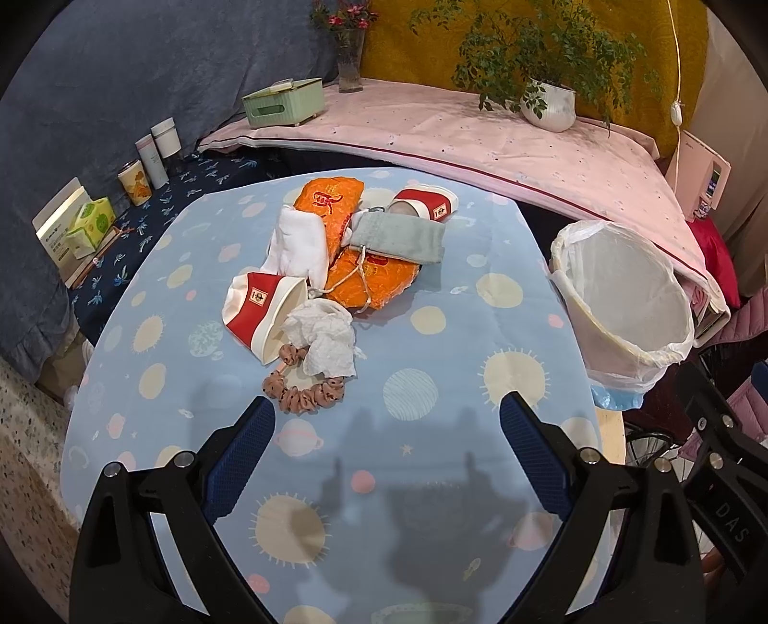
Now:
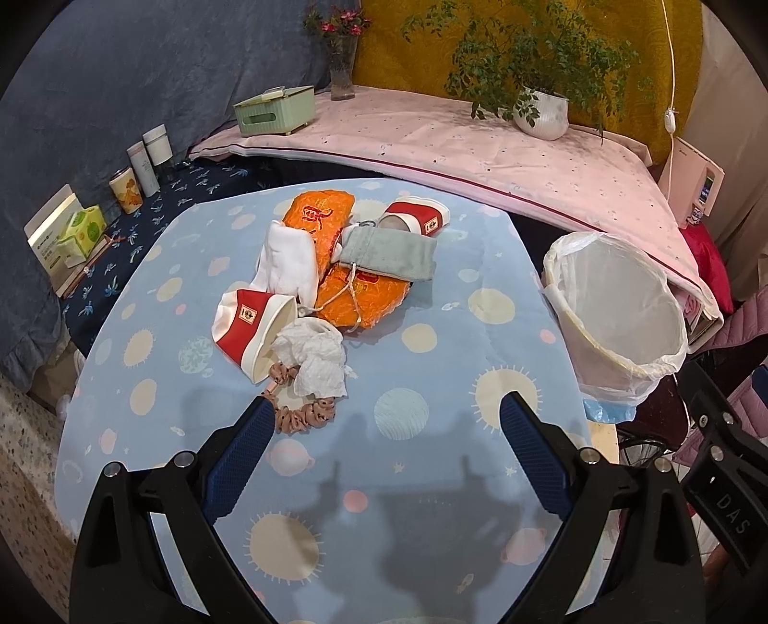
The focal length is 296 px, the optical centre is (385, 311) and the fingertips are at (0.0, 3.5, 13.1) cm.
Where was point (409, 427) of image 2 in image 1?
[417, 408]
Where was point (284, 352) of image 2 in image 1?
[294, 332]
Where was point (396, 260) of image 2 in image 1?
[405, 244]
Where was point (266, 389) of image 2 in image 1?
[276, 369]
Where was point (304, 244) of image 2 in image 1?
[315, 227]
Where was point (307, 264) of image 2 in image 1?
[317, 247]
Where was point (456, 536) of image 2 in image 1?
[463, 523]
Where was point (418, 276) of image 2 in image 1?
[427, 259]
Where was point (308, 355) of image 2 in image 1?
[318, 335]
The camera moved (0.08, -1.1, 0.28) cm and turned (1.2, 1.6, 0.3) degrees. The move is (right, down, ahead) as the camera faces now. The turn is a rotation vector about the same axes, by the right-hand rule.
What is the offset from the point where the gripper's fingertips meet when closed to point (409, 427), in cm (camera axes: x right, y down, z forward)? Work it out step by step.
Same point in image 1: (417, 408)
Lens distortion: too large to triangulate
Depth by eye ≈ 23.2 cm
Right of the camera ≈ 2.0 cm
Down from the camera ≈ 9.6 cm
From the fingertips = (right, down, depth) − fingertips = (2.0, 9.6, 23.2) − (0.0, 3.5, 13.1) = (2.0, 6.1, 10.1) cm
Would closing now pinch that exact spot? no
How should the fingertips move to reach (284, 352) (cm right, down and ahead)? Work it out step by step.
Same point in image 1: (294, 332)
Lens distortion: too large to triangulate
Depth by eye ≈ 25.3 cm
Right of the camera ≈ -9.0 cm
Down from the camera ≈ 3.6 cm
From the fingertips = (right, down, depth) − fingertips = (-9.0, 3.6, 25.3) − (0.0, 3.5, 13.1) = (-9.0, 0.1, 12.2) cm
Would closing now pinch that exact spot? no
